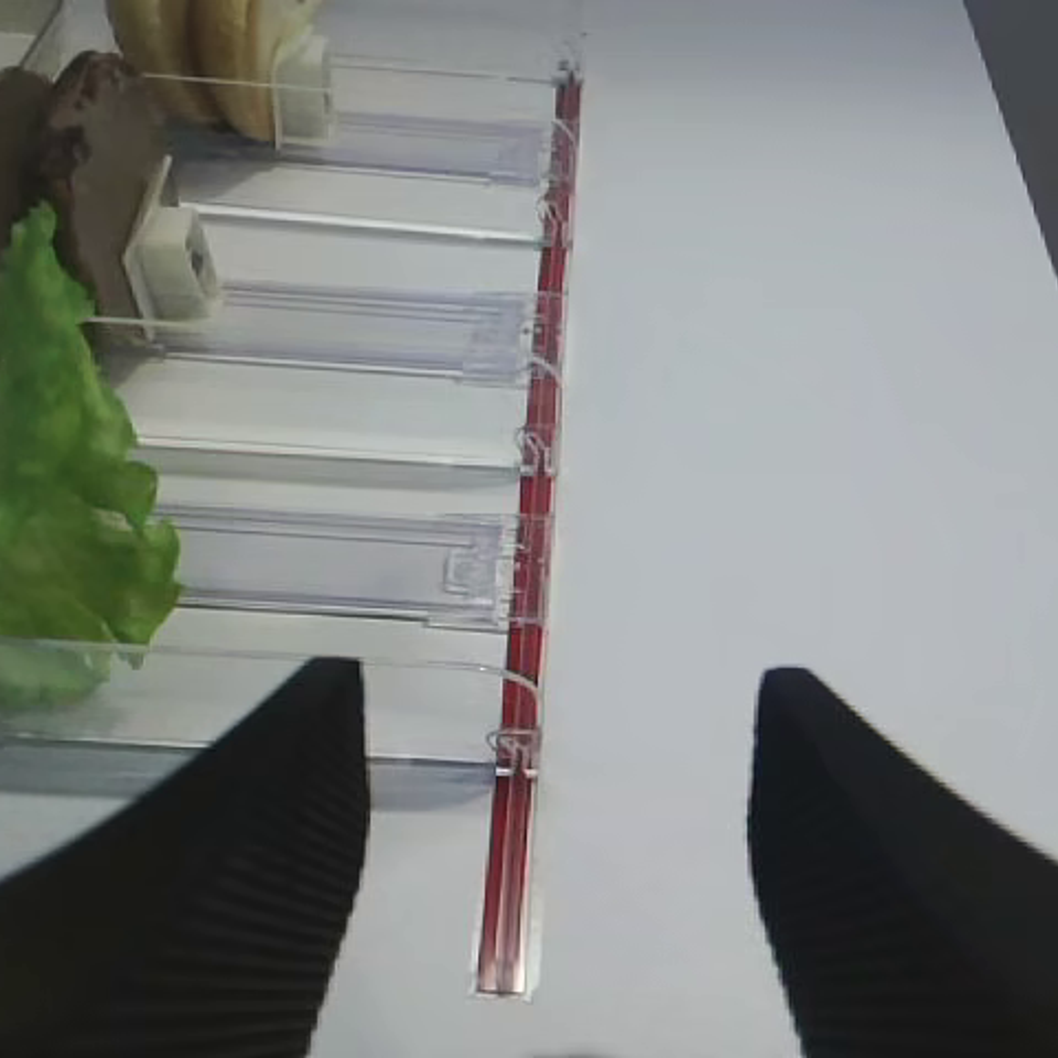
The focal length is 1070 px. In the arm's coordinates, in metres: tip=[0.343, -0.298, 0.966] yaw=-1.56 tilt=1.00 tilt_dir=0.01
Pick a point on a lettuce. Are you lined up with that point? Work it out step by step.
Lettuce: pixel (38, 497)
Going straight down, the gripper lands at: (561, 1012)
Offset right in the picture: about -0.131 m
Offset up in the picture: about 0.103 m
Picture right, in the arm's axes = (cos(yaw), sin(yaw)) = (cos(-1.56), sin(-1.56)) = (0.011, -1.000)
Picture up, in the arm's axes = (-sin(yaw), cos(yaw)) = (1.000, 0.011)
Move = offset right * picture right + offset up * picture up = -0.131 * (0.011, -1.000) + 0.103 * (1.000, 0.011) = (0.102, 0.132) m
New position = tip + move = (0.343, -0.298) + (0.102, 0.132) = (0.445, -0.166) m
Distance to move = sqrt(0.102^2 + 0.132^2) = 0.167 m
Lined up (within 0.02 m)? 0.167 >= 0.02, so no
